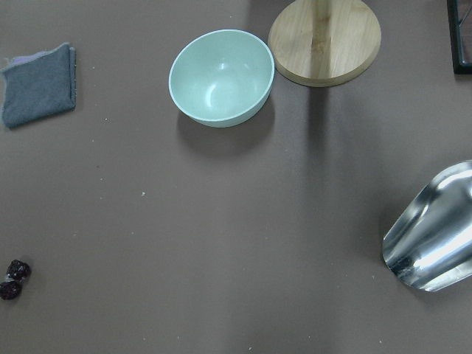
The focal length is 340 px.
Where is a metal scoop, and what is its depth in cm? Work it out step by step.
Position in the image: (426, 251)
Edges: (427, 184), (427, 290)
Apparent size = 290 - 184 = 106 px
Physical size ≈ 10.6 cm
Distance from the camera = focal length * physical size / apparent size = 340 * 10.6 / 106 = 34.0 cm
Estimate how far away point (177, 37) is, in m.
0.527
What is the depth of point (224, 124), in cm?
41.9
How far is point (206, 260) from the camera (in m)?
0.406
